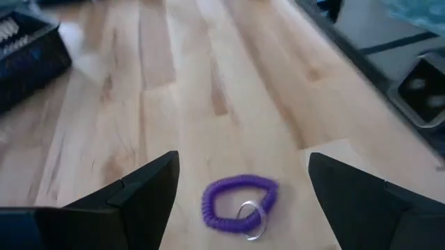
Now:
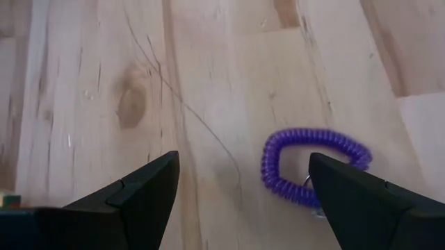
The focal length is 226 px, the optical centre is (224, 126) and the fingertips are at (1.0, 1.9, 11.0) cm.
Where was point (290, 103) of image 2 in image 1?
[222, 164]
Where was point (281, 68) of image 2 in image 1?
[216, 142]
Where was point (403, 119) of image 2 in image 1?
[302, 164]
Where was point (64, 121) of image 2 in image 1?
[65, 198]
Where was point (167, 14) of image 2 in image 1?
[141, 119]
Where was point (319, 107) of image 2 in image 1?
[243, 164]
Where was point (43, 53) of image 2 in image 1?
[58, 154]
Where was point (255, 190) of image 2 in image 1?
[199, 230]
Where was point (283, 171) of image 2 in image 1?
[219, 211]
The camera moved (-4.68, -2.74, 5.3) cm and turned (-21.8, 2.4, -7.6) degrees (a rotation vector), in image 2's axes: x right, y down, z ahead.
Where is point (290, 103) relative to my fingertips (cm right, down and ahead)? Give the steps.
In image 1: (222, 164)
Lens distortion: small
Corrected for the turn = (222, 164) rotated by (21.8, -2.4, 7.6) degrees = (213, 76)
Disparity in x = 213 − 290 = -77 px
Pixels from centre = 213 − 224 = -11 px
Depth = (focal length × move right − pixels from centre × move ahead) ÷ disparity = (226 × (-4.68) − (-11) × 5.3) ÷ (-77) = (-1057.68 − (-58.3)) ÷ (-77) = -999.38 ÷ (-77) = 13.0 cm
Right of the camera = (x − centre x) × depth ÷ focal length = (290 − 224) × 13.0 ÷ 226 = 3.8 cm
Down from the camera = (y − centre y) × depth ÷ focal length = (103 − 126) × 13.0 ÷ 226 = -1.3 cm
From the fingertips = (right, down, depth) − fingertips = (3.8, -1.3, 13.0) − (1.0, 1.9, 11.0) = (2.8, -3.2, 2.0) cm
Is that point where the fingertips would close? no
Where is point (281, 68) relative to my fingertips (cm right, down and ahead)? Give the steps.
In image 1: (216, 142)
Lens distortion: small
Corrected for the turn = (216, 142) rotated by (21.8, -2.4, 7.6) degrees = (210, 52)
Disparity in x = 210 − 281 = -71 px
Pixels from centre = 210 − 224 = -14 px
Depth = (focal length × move right − pixels from centre × move ahead) ÷ disparity = (226 × (-4.68) − (-14) × 5.3) ÷ (-71) = (-1057.68 − (-74.2)) ÷ (-71) = -983.48 ÷ (-71) = 13.9 cm
Right of the camera = (x − centre x) × depth ÷ focal length = (281 − 224) × 13.9 ÷ 226 = 3.5 cm
Down from the camera = (y − centre y) × depth ÷ focal length = (68 − 126) × 13.9 ÷ 226 = -3.6 cm
From the fingertips = (right, down, depth) − fingertips = (3.5, -3.6, 13.9) − (1.0, 1.9, 11.0) = (2.5, -5.5, 2.9) cm
Is that point where the fingertips would close? no
